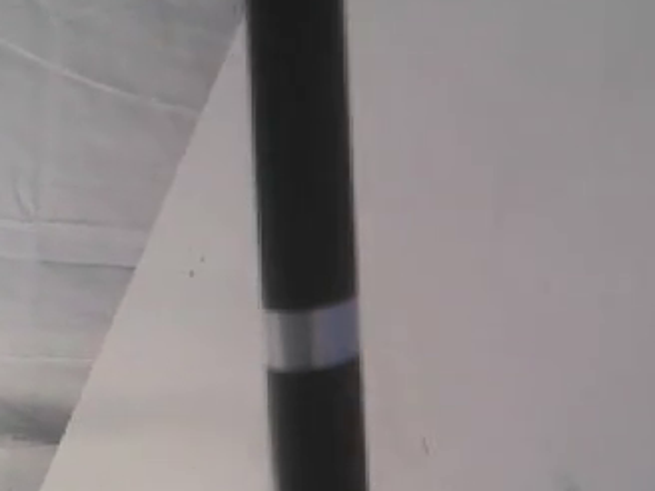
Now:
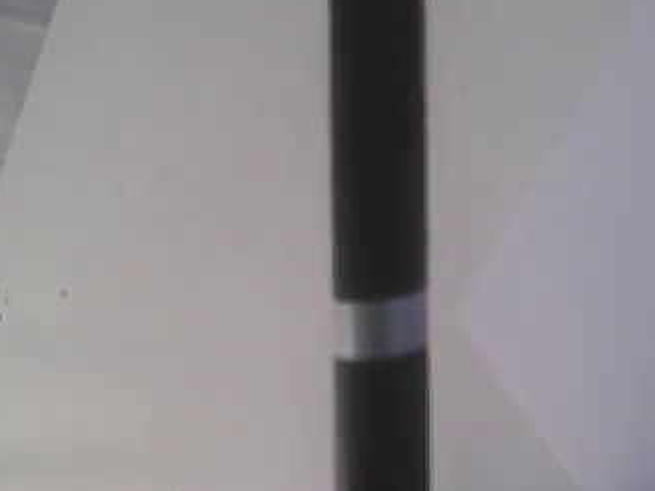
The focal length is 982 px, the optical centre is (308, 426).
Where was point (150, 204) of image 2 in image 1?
[382, 161]
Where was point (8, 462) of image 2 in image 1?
[205, 407]
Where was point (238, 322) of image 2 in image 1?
[495, 274]
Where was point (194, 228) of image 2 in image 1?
[438, 185]
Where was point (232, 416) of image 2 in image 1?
[486, 363]
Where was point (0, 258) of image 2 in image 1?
[191, 213]
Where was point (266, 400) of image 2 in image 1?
[529, 348]
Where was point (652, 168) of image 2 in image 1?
out of view
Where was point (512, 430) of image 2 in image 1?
out of view
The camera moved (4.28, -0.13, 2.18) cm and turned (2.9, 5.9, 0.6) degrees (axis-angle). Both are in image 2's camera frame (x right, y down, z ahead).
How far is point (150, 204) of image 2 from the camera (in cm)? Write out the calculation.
In image 1: (382, 161)
Lens distortion: small
With the camera's turn undone = (382, 161) rotated by (-2.9, -5.9, -0.6) degrees = (278, 214)
Shift in x = 278 - 150 = 128 px
Pixels from centre = 278 - 308 = -30 px
Depth = (focal length * move right - pixels from centre * move ahead) / shift = (982 * 4.28 - (-30) * 2.18) / 128 = (4202.96 - (-65.4)) / 128 = 4268.36 / 128 = 33.3 cm
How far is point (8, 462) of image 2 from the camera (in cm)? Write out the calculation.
In image 1: (205, 407)
Lens distortion: small
With the camera's turn undone = (205, 407) rotated by (-2.9, -5.9, -0.6) degrees = (101, 458)
Shift in x = 101 - 8 = 93 px
Pixels from centre = 101 - 308 = -207 px
Depth = (focal length * move right - pixels from centre * move ahead) / shift = (982 * 4.28 - (-207) * 2.18) / 93 = (4202.96 - (-451.26)) / 93 = 4654.22 / 93 = 50.0 cm
